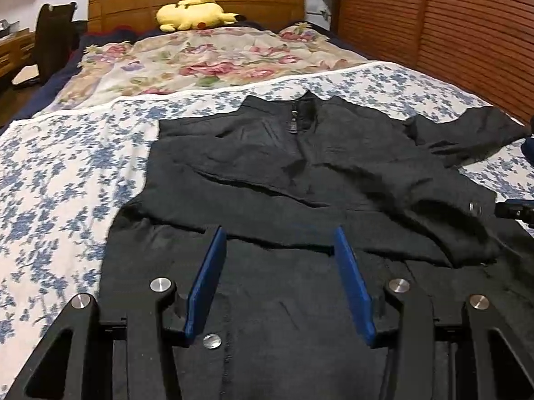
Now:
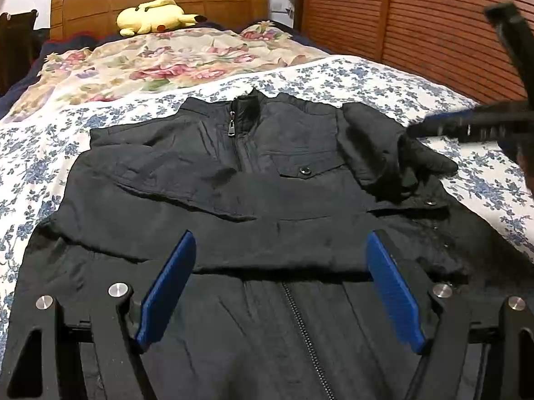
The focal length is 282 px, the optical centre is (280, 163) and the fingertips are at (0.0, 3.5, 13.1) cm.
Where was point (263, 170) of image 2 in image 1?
[327, 163]
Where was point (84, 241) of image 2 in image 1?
[176, 221]
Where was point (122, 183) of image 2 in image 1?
[203, 171]
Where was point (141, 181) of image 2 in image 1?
[222, 169]
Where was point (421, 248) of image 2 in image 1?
[459, 238]
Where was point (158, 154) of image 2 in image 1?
[237, 146]
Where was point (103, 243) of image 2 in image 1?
[196, 223]
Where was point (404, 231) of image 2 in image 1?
[446, 223]
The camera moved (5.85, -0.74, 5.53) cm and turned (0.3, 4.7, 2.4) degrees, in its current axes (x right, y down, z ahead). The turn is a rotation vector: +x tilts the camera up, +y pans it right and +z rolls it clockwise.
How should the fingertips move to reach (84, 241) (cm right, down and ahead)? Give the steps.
In image 1: (176, 221)
Lens distortion: too large to triangulate
Estimated depth ~ 21.9 cm
Right of the camera ~ -19.2 cm
Down from the camera ~ 7.6 cm
Offset = (right, down, depth) - fingertips = (-19.2, 7.6, 21.9) - (0.0, 3.5, 13.1) = (-19.2, 4.1, 8.8) cm
Is that point where the fingertips would close? no
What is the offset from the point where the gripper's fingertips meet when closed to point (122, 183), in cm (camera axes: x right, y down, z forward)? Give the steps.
In image 1: (203, 171)
Lens distortion: too large to triangulate
Estimated depth ~ 29.6 cm
Right of the camera ~ -18.7 cm
Down from the camera ~ 2.4 cm
Offset = (right, down, depth) - fingertips = (-18.7, 2.4, 29.6) - (0.0, 3.5, 13.1) = (-18.7, -1.1, 16.5) cm
Is that point where the fingertips would close? no
